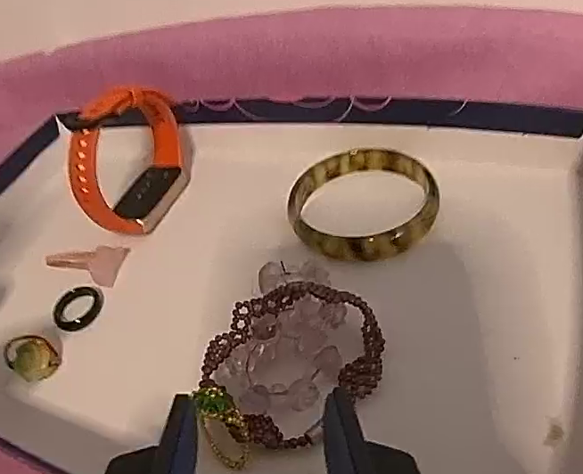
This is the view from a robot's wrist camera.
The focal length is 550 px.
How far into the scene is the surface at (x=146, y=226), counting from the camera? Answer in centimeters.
24.0 centimeters from the camera.
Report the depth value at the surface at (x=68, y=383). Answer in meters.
Approximately 0.189 meters.
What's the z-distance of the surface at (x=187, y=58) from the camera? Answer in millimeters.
It's 338 millimeters away.
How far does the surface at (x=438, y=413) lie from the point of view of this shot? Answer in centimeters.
The camera is 15.2 centimeters from the surface at (x=438, y=413).
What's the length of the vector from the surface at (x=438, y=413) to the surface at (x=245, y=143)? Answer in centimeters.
~16.7 centimeters
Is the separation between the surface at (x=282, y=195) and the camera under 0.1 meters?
No.
